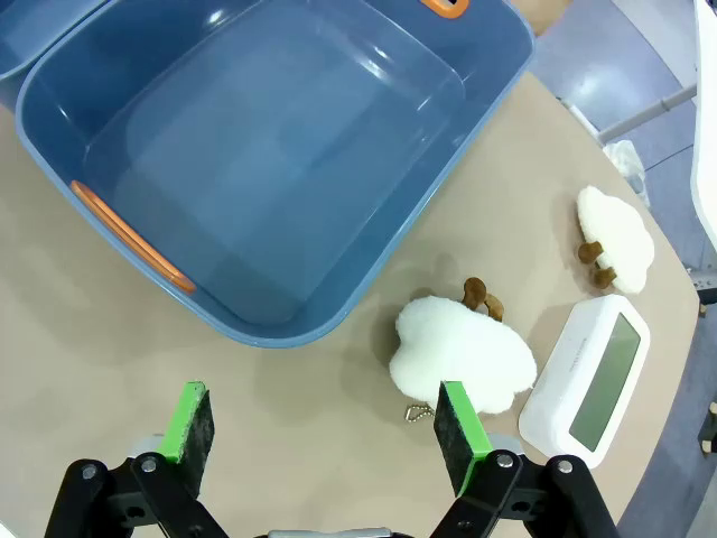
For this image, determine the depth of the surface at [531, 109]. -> Close to 325 millimetres.
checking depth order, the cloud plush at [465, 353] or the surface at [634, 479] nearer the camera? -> That would be the cloud plush at [465, 353].
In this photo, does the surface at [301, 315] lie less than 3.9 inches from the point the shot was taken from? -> no
